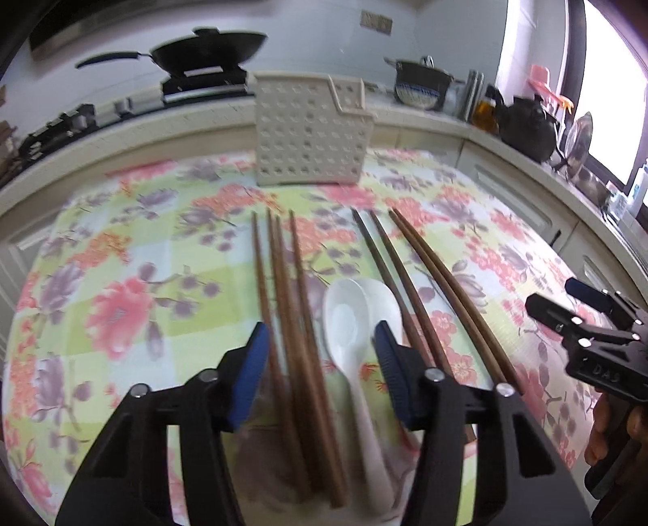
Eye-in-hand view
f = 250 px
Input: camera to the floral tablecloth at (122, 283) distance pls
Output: 0.173 m
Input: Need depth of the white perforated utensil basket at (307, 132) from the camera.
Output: 0.268 m
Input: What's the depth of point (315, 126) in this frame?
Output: 0.262 m
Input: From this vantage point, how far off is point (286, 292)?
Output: 0.189 m
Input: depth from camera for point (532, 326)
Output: 0.190 m
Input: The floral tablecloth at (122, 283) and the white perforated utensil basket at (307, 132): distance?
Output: 0.258 m
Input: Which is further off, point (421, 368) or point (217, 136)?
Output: point (217, 136)
